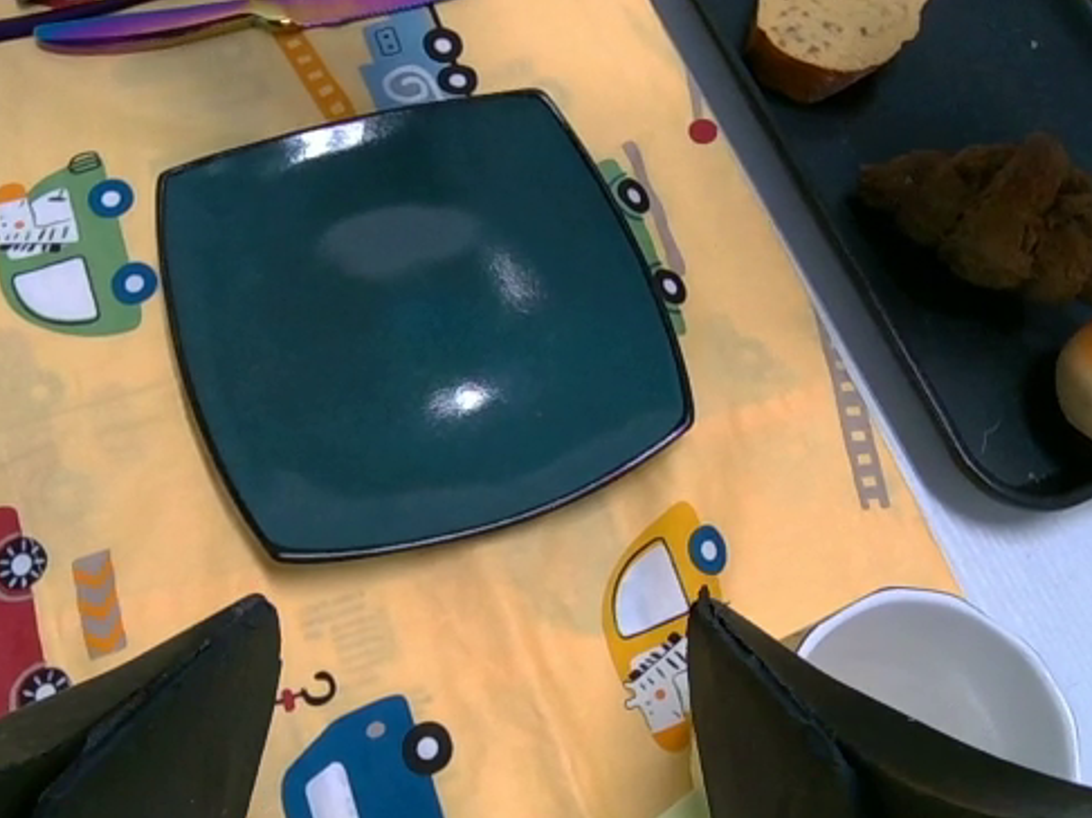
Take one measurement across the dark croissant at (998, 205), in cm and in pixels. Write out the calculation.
Actual size: about 6.3 cm
Opposite edges: (990, 145), (1011, 294)
Apparent size = sqrt((1011 - 990)^2 + (294 - 145)^2) = 150 px
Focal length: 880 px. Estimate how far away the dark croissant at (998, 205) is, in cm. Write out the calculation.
Distance from the camera = focal length * actual size / apparent size = 880 * 6.3 / 150 = 37.0 cm
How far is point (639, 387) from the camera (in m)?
0.34
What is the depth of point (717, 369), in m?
0.37
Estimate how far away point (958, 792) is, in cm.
7.1
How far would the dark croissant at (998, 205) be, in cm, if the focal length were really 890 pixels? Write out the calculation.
Distance from the camera = focal length * actual size / apparent size = 890 * 6.3 / 150 = 37.4 cm
